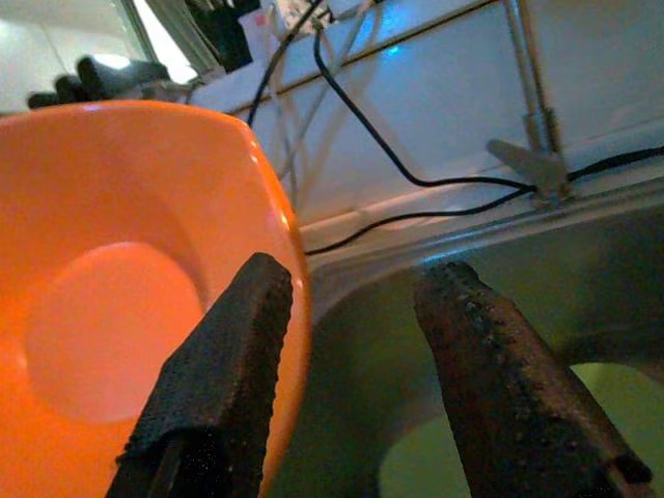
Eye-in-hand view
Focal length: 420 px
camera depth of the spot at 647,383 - 13.1 in.
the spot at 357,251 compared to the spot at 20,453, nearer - The spot at 20,453.
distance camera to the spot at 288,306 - 3.8 in.
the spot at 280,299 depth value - 3.5 in.
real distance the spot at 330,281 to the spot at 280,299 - 13.9 in.
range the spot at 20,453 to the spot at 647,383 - 16.6 in.
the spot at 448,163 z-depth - 18.4 in.
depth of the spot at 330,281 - 17.4 in.
